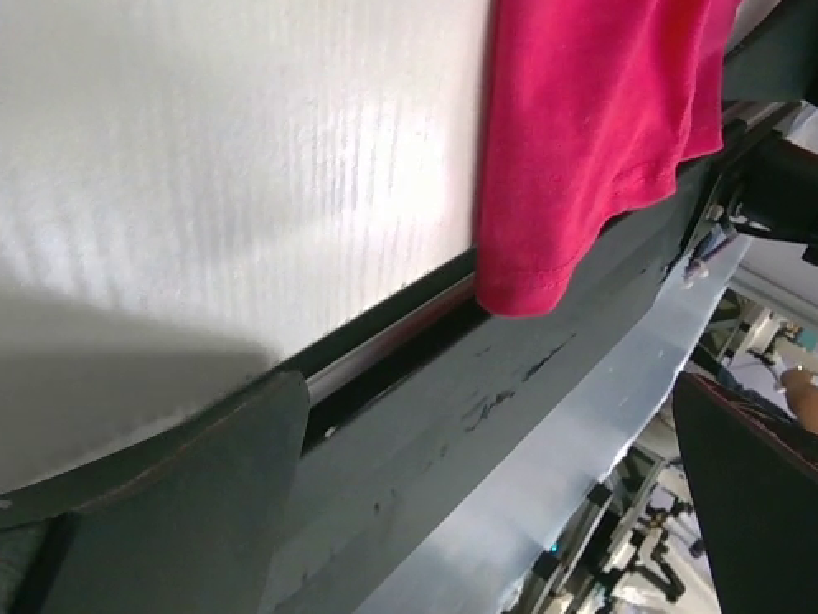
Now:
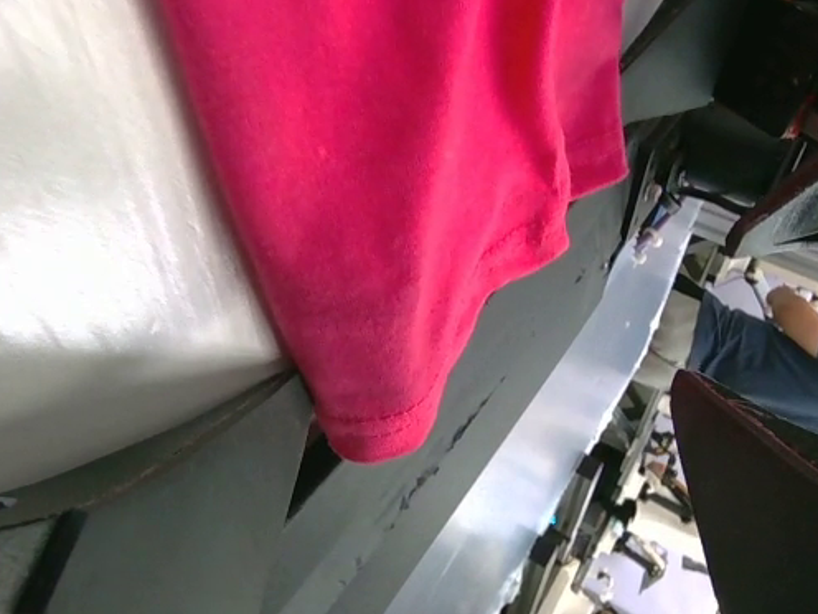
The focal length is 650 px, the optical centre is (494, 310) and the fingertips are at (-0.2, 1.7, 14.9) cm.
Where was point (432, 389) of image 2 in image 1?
[570, 263]
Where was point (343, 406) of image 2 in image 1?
[510, 254]
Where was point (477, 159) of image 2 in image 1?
[632, 89]
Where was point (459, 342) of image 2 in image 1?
[587, 242]
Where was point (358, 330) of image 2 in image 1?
[544, 182]
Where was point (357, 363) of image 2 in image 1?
[532, 213]
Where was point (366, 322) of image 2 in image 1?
[553, 176]
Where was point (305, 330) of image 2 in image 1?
[507, 175]
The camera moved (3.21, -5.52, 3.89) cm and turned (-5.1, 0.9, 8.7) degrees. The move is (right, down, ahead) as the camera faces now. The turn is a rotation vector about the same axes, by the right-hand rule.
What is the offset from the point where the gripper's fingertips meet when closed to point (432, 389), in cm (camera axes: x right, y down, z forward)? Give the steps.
In image 1: (570, 263)
Lens distortion: small
Corrected for the turn = (570, 263) rotated by (5.1, -0.9, -8.7) degrees = (548, 194)
Disparity in y = 194 - 389 = -195 px
Pixels from centre = 194 - 310 = -116 px
Depth = (focal length * move down - pixels from centre * move ahead) / disparity = (650 * (-5.52) - (-116) * 3.89) / (-195) = (-3588 - (-451.24)) / (-195) = -3136.76 / (-195) = 16.1 cm
Right of the camera = (x - centre x) * depth / focal length = (432 - 494) * 16.1 / 650 = -1.5 cm
Down from the camera = (y - centre y) * depth / focal length = (389 - 310) * 16.1 / 650 = 2.0 cm
From the fingertips = (right, down, depth) - fingertips = (-1.5, 2.0, 16.1) - (-0.2, 1.7, 14.9) = (-1.3, 0.3, 1.2) cm
Between the fingers? maybe
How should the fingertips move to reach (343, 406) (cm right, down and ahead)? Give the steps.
In image 1: (510, 254)
Lens distortion: small
Corrected for the turn = (510, 254) rotated by (5.1, -0.9, -8.7) degrees = (487, 194)
Disparity in y = 194 - 406 = -212 px
Pixels from centre = 194 - 310 = -116 px
Depth = (focal length * move down - pixels from centre * move ahead) / disparity = (650 * (-5.52) - (-116) * 3.89) / (-212) = (-3588 - (-451.24)) / (-212) = -3136.76 / (-212) = 14.8 cm
Right of the camera = (x - centre x) * depth / focal length = (343 - 494) * 14.8 / 650 = -3.4 cm
Down from the camera = (y - centre y) * depth / focal length = (406 - 310) * 14.8 / 650 = 2.2 cm
From the fingertips = (right, down, depth) - fingertips = (-3.4, 2.2, 14.8) - (-0.2, 1.7, 14.9) = (-3.2, 0.5, -0.1) cm
Between the fingers? maybe
